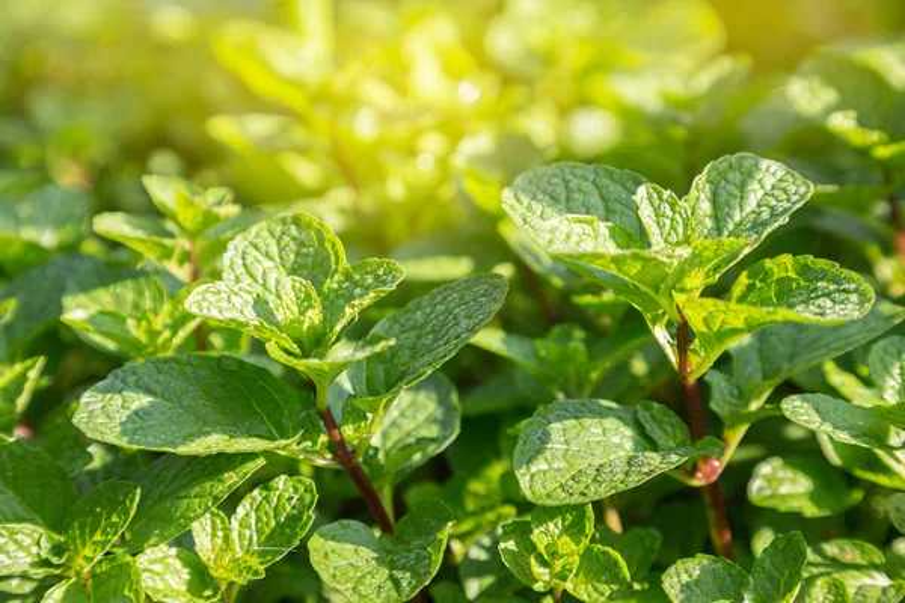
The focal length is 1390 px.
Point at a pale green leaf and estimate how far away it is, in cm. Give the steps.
Position in the image: (193, 406)
Edges: (79, 406), (308, 406)
Span in pixels = 308 − 79 = 229 px
Real span ≈ 4.3 cm
Depth = focal length × real span ÷ span in pixels = 1390 × 4.3 ÷ 229 = 26.1 cm
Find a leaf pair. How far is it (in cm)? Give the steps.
Position in the image: (685, 247)
Edges: (504, 196), (872, 299)
Span in pixels = √((872 − 504)² + (299 − 196)²) = 382 px
Real span ≈ 7.1 cm
Depth = focal length × real span ÷ span in pixels = 1390 × 7.1 ÷ 382 = 25.8 cm
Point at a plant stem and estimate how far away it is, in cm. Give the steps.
Position in the image: (709, 462)
Edges: (679, 311), (727, 558)
Span in pixels = √((727 − 679)² + (558 − 311)²) = 252 px
Real span ≈ 4.9 cm
Depth = focal length × real span ÷ span in pixels = 1390 × 4.9 ÷ 252 = 27.0 cm
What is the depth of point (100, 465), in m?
0.292
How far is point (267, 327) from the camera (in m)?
0.250
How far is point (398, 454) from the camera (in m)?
0.281
